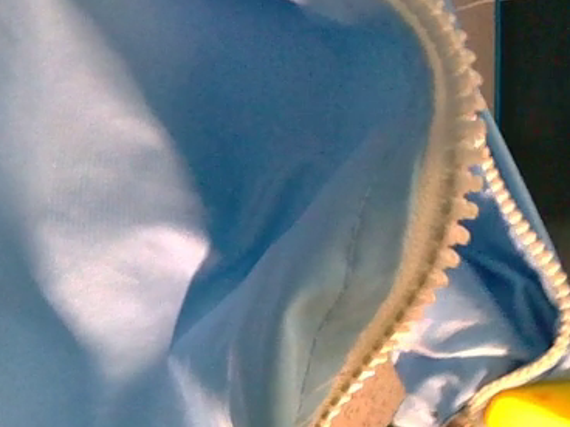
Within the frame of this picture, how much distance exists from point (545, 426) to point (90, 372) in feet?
0.46

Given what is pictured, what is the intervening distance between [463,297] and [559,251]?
1.980 feet

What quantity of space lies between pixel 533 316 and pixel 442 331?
1.11 inches

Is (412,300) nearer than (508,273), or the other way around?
(412,300)

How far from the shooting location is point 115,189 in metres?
0.19

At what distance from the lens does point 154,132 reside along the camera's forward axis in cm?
19.4

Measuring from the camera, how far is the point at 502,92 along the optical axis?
0.73 meters

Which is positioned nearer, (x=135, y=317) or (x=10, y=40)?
(x=10, y=40)

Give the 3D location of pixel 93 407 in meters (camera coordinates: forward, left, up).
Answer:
(0.184, 0.061, -0.061)

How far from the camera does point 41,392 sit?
17.3 cm

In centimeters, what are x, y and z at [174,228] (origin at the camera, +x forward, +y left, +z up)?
(19.9, 3.7, -0.5)

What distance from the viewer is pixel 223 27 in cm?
19.9

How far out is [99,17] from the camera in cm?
18.1

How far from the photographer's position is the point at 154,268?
196 millimetres

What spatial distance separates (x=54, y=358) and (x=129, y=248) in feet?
0.13

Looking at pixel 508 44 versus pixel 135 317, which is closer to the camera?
pixel 135 317

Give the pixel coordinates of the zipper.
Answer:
(443, 177)

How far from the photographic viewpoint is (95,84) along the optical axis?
18.3 cm
